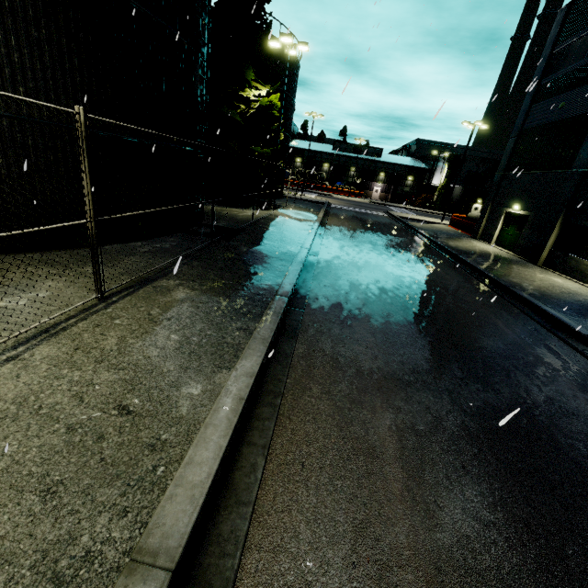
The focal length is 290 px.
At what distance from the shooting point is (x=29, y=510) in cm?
252

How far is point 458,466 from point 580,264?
16.4 metres

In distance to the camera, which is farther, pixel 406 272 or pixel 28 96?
pixel 406 272

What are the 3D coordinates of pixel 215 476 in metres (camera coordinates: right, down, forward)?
(-0.71, 1.66, 2.67)

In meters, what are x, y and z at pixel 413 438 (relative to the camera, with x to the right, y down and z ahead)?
(1.54, 1.85, 3.77)

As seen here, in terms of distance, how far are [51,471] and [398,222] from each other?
2896cm

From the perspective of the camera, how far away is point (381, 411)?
163 inches

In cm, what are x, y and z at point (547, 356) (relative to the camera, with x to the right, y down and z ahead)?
(561, 139, 652)

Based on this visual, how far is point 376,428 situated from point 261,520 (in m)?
1.83

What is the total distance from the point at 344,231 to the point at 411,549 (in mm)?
16831

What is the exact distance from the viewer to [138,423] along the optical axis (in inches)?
139

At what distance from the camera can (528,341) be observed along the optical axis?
7.14m

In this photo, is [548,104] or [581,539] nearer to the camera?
[581,539]

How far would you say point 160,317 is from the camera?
5.46 metres

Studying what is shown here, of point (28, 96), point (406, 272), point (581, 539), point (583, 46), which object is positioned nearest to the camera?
point (581, 539)

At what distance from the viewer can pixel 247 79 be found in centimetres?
2000

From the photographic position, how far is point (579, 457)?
3912 millimetres

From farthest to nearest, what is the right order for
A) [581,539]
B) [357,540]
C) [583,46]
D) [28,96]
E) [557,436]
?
[583,46], [28,96], [557,436], [581,539], [357,540]

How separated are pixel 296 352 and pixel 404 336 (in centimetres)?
264

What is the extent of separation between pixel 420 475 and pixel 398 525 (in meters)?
0.69

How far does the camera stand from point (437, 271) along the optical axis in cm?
1234

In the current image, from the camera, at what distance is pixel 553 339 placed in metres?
7.49

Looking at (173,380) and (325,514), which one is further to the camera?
(173,380)
